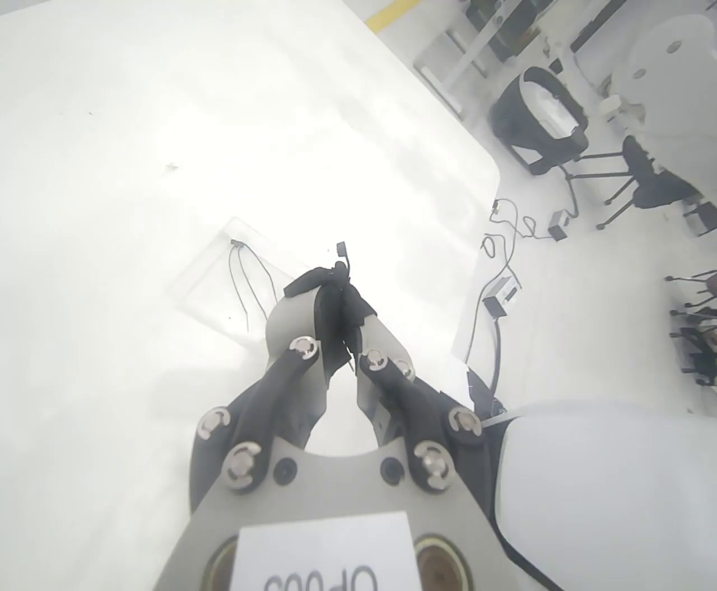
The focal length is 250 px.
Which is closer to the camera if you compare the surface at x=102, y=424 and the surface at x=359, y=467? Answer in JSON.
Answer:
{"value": "surface at x=359, y=467"}
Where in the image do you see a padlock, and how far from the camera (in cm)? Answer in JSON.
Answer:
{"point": null, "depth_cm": null}
